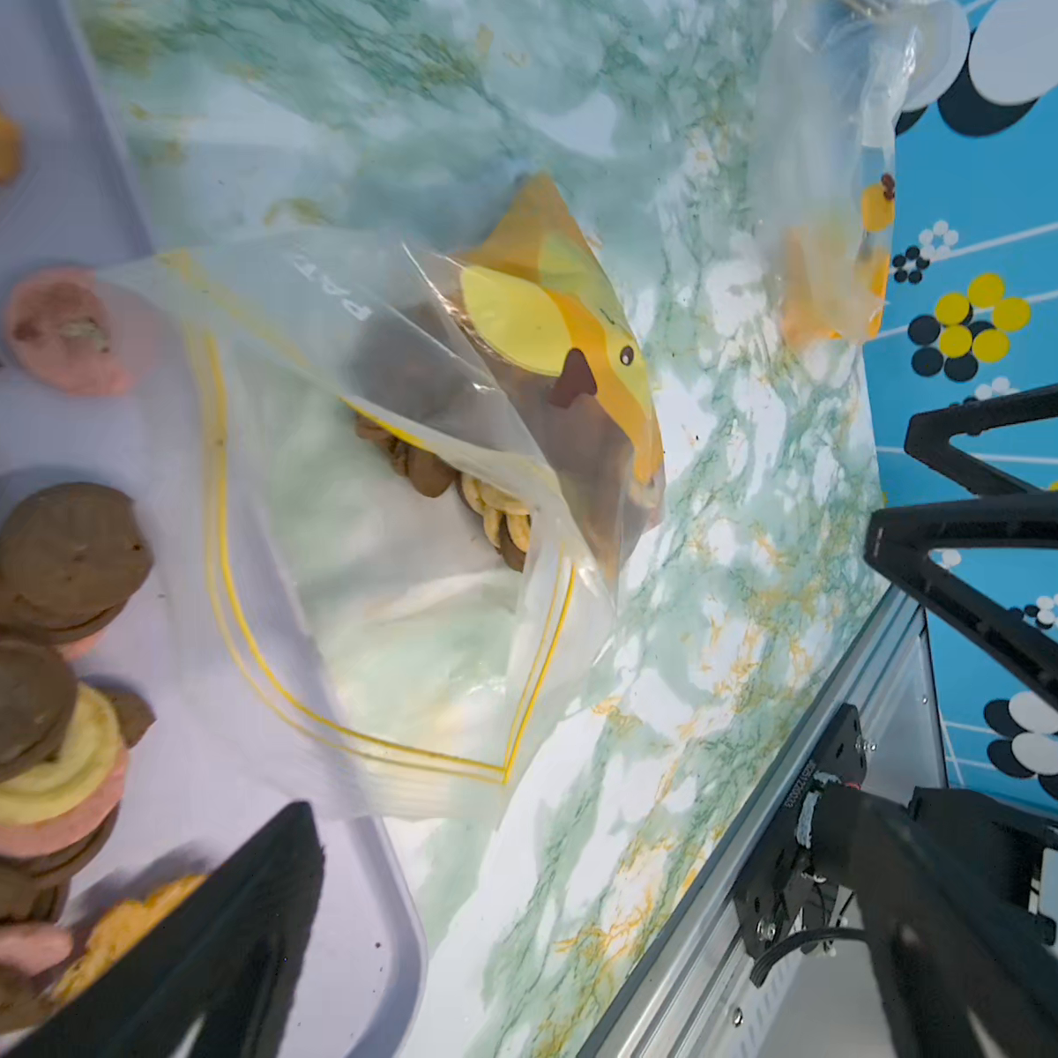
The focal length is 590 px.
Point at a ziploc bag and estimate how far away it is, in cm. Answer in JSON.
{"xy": [838, 56], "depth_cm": 37.4}
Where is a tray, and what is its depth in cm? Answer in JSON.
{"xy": [68, 214], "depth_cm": 15.5}
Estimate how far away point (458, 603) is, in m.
0.241
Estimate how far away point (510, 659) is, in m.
0.260
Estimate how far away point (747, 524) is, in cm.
41.1
